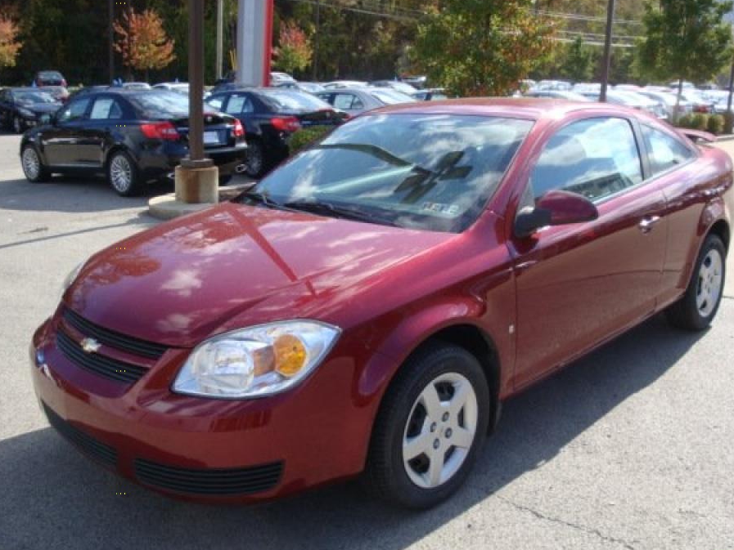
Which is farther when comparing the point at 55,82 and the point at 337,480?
the point at 55,82

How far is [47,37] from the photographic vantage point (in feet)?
199

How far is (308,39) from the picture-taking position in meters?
63.5

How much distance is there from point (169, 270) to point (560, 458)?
1971mm

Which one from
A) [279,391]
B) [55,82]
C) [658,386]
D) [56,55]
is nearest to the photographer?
[279,391]

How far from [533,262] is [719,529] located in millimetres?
1323

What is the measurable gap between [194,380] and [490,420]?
1418mm

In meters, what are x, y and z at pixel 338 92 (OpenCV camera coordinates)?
(-0.61, -3.89, 17.15)

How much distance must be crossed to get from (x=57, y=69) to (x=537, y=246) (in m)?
63.8

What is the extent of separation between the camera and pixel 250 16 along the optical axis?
17.1 metres

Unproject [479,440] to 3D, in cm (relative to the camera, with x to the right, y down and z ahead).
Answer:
(48, 71, 343)

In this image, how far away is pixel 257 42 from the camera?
669 inches

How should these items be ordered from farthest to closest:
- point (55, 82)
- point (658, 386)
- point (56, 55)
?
1. point (56, 55)
2. point (55, 82)
3. point (658, 386)

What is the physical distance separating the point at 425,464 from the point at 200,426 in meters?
1.00

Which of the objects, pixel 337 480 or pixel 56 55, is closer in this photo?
pixel 337 480

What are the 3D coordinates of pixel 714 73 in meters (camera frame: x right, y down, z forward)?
(11.28, -6.53, 26.00)

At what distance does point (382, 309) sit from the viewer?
2963 mm

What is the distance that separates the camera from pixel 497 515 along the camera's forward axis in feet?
10.7

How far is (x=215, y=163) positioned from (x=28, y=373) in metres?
7.18

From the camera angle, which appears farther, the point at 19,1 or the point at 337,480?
the point at 19,1

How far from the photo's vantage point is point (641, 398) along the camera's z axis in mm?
4448

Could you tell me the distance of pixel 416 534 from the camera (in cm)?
311

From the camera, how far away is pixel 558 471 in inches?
143
